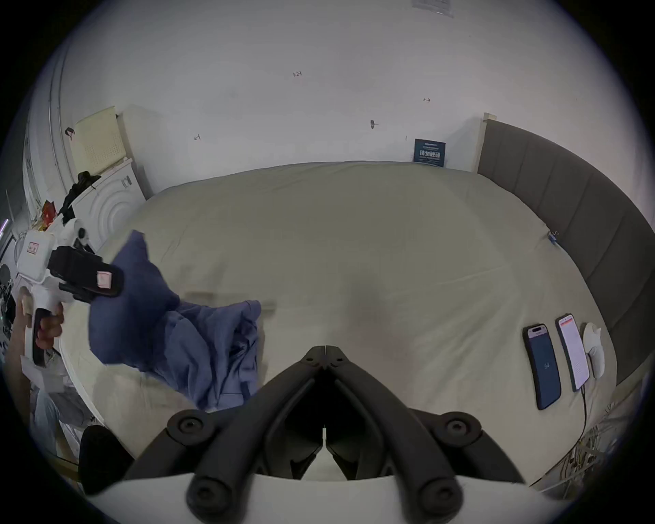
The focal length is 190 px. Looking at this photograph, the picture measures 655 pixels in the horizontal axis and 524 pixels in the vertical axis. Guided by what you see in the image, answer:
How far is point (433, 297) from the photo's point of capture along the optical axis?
0.908 feet

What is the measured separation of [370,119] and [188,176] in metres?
1.142

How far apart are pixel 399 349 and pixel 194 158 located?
53.29 inches

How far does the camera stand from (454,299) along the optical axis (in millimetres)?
268

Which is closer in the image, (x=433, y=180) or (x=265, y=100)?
(x=433, y=180)

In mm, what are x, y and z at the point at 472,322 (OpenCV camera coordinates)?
(223, 93, 235)

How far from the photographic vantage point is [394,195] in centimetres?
52.9

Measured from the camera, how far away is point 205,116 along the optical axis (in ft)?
2.360

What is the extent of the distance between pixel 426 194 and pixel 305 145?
65.5cm

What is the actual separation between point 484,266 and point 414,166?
0.660m

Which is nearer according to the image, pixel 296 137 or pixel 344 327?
pixel 344 327

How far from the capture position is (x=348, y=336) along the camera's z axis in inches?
9.81

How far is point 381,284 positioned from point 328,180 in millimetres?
487

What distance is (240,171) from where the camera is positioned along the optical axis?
96.6 cm

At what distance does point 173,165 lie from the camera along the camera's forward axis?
0.909 metres

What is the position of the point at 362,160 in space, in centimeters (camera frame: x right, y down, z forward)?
(17.4, -50.7, 87.1)

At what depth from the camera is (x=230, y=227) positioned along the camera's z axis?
47.0 centimetres

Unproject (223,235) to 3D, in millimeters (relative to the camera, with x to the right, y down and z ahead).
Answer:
(-265, -69, 446)

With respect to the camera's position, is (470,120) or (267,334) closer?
(267,334)

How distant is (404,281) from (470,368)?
17.4cm

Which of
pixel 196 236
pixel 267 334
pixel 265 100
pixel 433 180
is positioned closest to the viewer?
pixel 267 334

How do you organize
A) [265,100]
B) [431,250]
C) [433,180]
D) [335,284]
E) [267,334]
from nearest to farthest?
1. [267,334]
2. [335,284]
3. [431,250]
4. [433,180]
5. [265,100]

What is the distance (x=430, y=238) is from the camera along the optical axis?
0.377 meters
